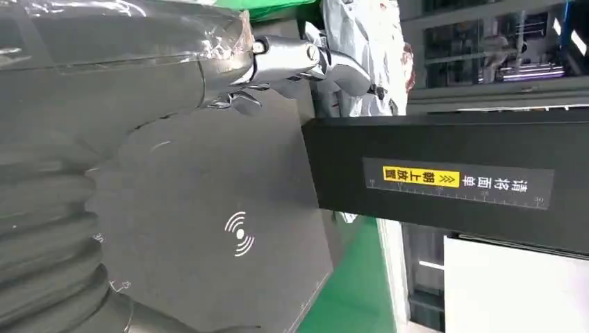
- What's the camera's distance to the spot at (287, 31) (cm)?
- Around 36.9 cm.
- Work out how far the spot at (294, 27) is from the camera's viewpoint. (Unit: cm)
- 38.1 cm from the camera.
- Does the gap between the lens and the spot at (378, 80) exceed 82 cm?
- Nope.
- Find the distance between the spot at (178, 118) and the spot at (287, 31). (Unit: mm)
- Around 192 mm.
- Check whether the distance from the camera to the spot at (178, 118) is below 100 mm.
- Nope.
